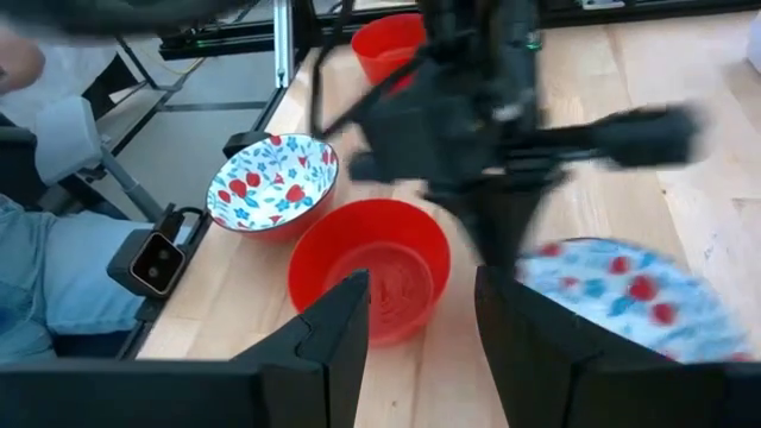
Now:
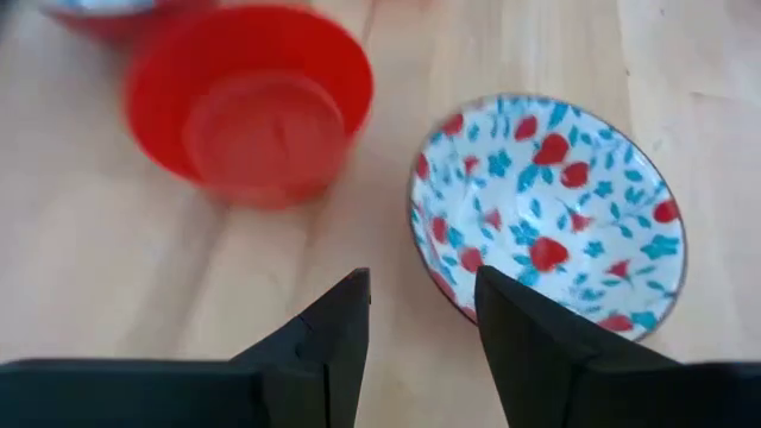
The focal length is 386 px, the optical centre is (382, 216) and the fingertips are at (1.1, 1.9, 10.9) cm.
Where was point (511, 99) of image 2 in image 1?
[566, 242]
